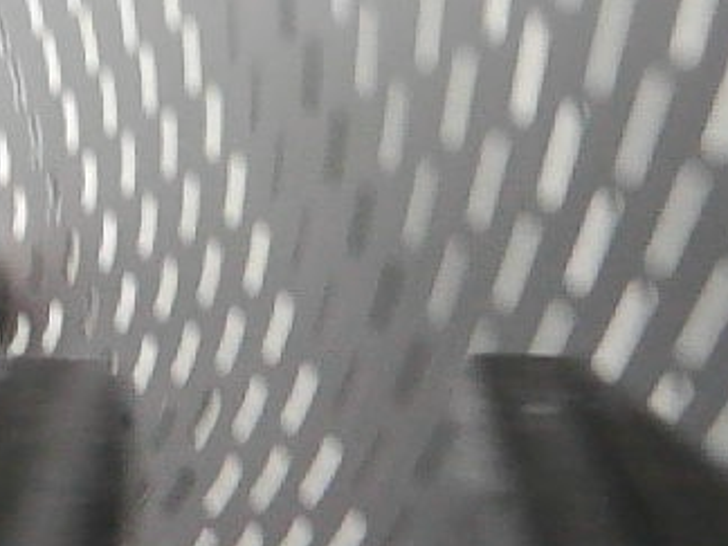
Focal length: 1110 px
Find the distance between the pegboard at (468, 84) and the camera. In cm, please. About 19.8 cm.
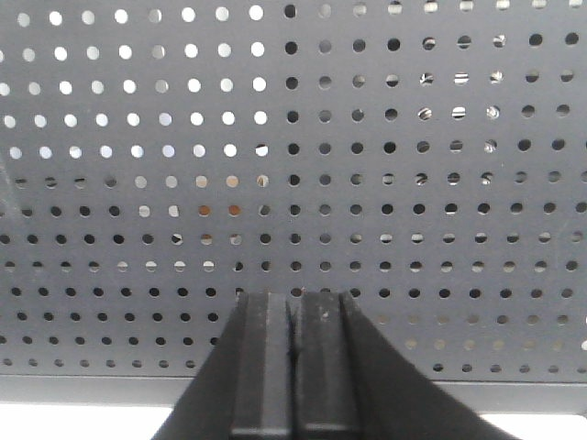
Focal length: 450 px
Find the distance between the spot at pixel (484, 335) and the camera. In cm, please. About 23.8 cm.
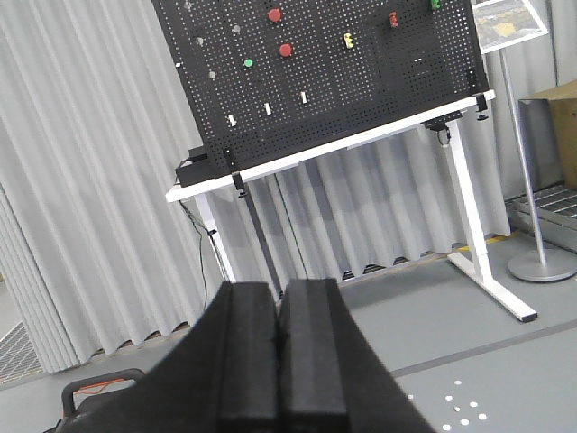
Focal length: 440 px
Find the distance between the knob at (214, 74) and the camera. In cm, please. About 146.0 cm.
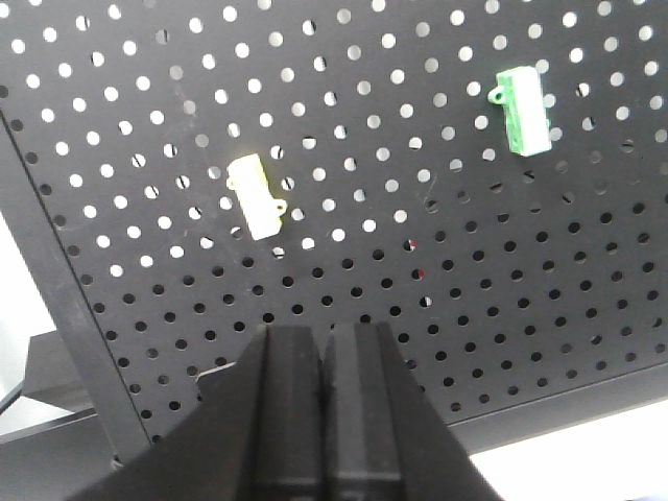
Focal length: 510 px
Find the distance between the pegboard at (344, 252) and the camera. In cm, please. About 25.4 cm.
